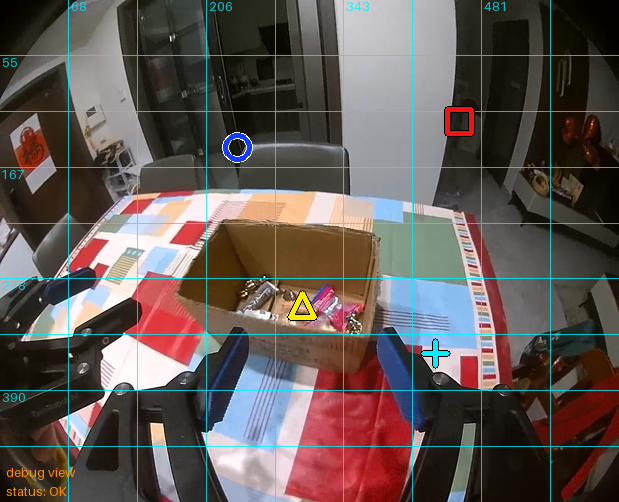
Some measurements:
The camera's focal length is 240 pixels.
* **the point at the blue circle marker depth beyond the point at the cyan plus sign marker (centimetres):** 115.9
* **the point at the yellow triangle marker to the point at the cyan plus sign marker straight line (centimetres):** 23.2
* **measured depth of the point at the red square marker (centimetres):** 230.0
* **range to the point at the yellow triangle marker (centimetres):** 37.5
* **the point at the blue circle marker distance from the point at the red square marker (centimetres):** 284.0
